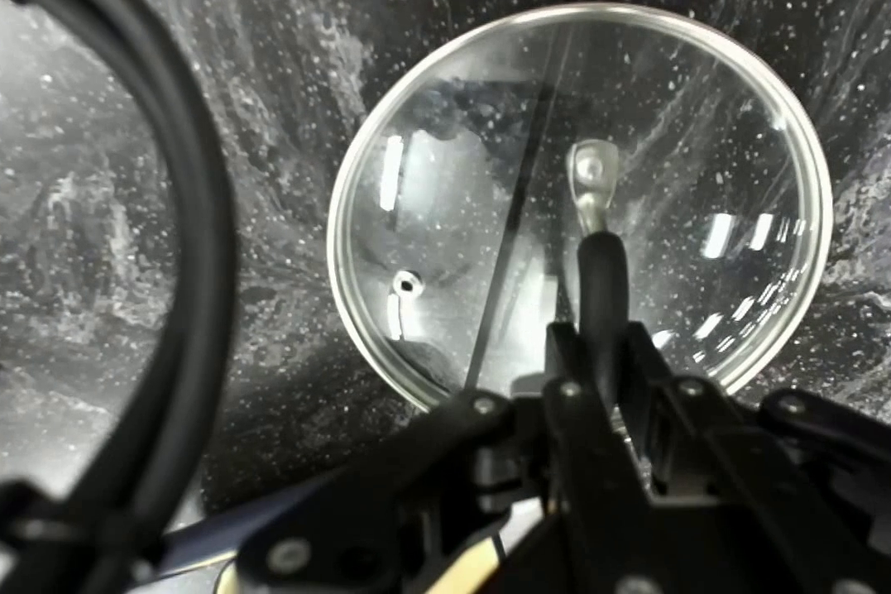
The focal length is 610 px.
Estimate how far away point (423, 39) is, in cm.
18.1
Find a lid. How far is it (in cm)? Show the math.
Location: (455, 231)
Endpoints: (330, 214), (830, 188)
Span in pixels = sqrt((830 - 330)^2 + (214 - 188)^2) = 501 px
True span: about 16.8 cm
Depth = focal length * true span / span in pixels = 610 * 16.8 / 501 = 20.5 cm
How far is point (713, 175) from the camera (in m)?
0.203
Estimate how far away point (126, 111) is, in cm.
19.2
